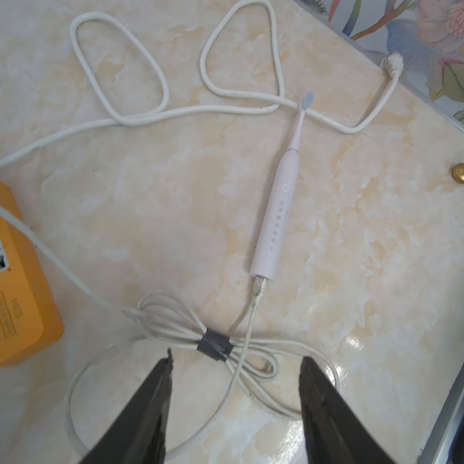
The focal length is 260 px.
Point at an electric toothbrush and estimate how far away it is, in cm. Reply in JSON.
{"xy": [265, 261], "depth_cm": 24.4}
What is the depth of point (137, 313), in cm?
23.7
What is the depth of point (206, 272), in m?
0.256
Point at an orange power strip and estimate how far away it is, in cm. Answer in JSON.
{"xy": [2, 297], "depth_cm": 20.2}
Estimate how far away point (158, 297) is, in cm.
24.3
